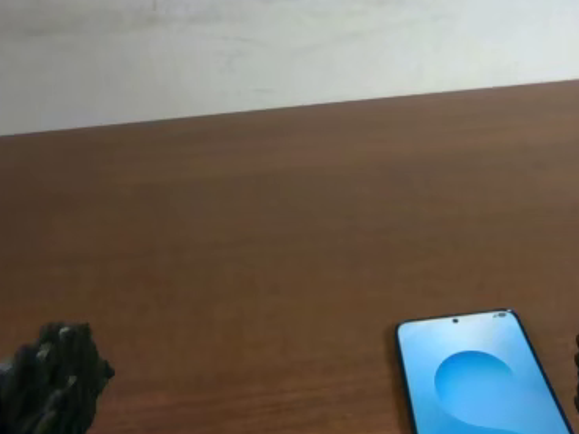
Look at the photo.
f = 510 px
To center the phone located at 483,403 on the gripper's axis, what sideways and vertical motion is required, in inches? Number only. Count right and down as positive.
(2.9, 5.9)
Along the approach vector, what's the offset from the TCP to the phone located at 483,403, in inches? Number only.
4.4
